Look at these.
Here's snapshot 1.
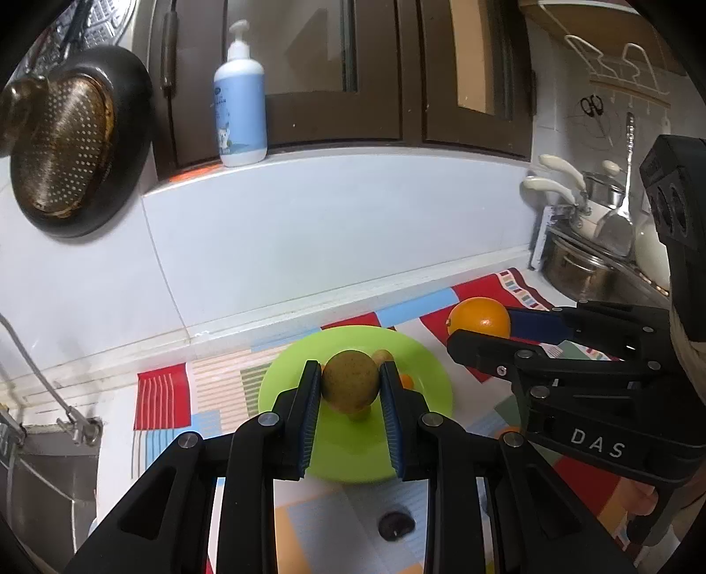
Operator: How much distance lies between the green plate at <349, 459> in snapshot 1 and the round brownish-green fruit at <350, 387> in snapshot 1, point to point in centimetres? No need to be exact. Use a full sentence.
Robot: The green plate at <349, 459> in snapshot 1 and the round brownish-green fruit at <350, 387> in snapshot 1 are 17 centimetres apart.
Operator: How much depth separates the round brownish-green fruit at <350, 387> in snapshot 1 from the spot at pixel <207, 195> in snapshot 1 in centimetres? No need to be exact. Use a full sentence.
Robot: Measured from the camera, the spot at pixel <207, 195> in snapshot 1 sits behind the round brownish-green fruit at <350, 387> in snapshot 1 by 14 centimetres.
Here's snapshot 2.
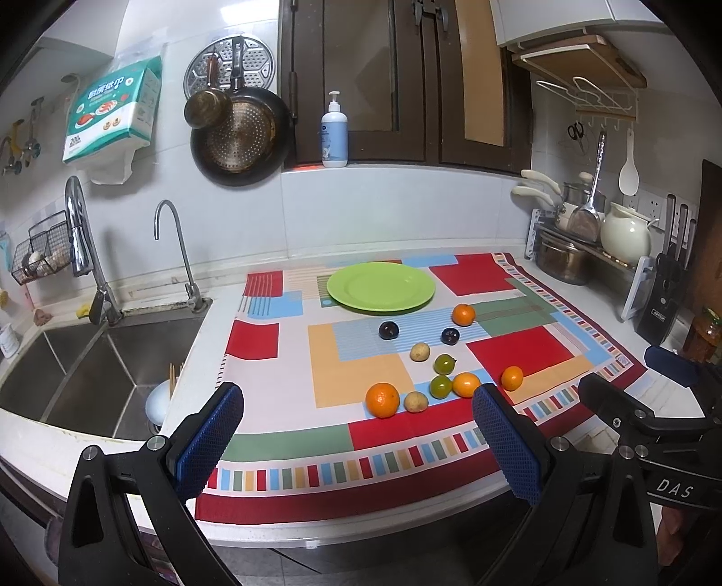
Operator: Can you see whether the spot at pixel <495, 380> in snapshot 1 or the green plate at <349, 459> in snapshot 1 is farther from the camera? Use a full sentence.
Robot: Comparing how far the spot at pixel <495, 380> in snapshot 1 and the green plate at <349, 459> in snapshot 1 are from the camera, the farther is the spot at pixel <495, 380> in snapshot 1.
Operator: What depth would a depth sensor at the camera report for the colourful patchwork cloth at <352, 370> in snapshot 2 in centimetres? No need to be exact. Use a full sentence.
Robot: As far as I can tell, the colourful patchwork cloth at <352, 370> in snapshot 2 is 37 centimetres from the camera.
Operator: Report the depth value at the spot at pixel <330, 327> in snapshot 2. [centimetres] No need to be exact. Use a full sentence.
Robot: The spot at pixel <330, 327> in snapshot 2 is at a depth of 46 centimetres.
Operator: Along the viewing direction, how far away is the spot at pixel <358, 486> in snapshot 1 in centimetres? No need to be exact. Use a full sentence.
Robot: In camera coordinates, the spot at pixel <358, 486> in snapshot 1 has a depth of 21 centimetres.
